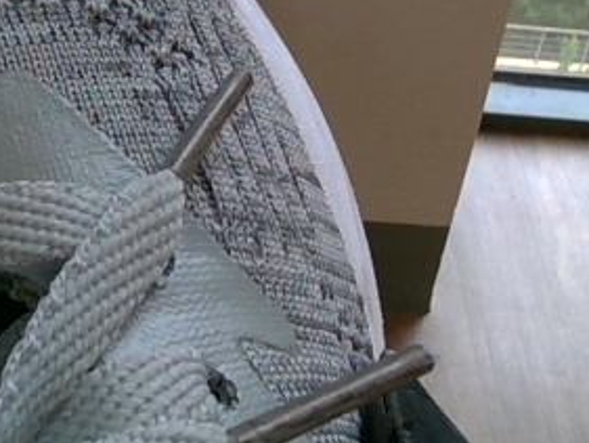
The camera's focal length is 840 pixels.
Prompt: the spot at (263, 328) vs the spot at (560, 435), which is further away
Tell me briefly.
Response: It's the spot at (560, 435).

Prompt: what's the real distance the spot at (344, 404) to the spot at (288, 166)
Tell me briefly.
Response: Around 33 mm.

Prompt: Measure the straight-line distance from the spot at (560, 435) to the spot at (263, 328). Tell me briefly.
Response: Roughly 781 mm in a straight line.

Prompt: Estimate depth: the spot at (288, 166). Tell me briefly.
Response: About 99 mm.

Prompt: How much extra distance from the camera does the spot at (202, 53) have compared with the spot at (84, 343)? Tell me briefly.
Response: Depth difference is 33 mm.

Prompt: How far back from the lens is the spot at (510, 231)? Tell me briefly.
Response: Around 1050 mm.

